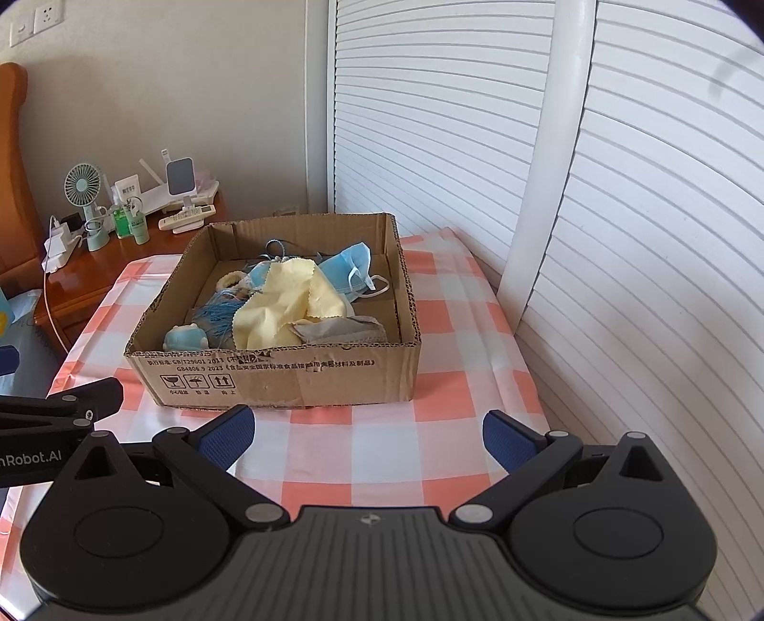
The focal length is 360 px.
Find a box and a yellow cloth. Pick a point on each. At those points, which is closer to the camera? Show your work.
Box: pixel (303, 376), depth: about 28.3 cm
Yellow cloth: pixel (298, 292), depth: about 36.0 cm
Depths: 28.3 < 36.0
Closer: box
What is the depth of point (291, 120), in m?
0.893
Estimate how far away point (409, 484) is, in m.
0.266
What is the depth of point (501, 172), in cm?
43.5
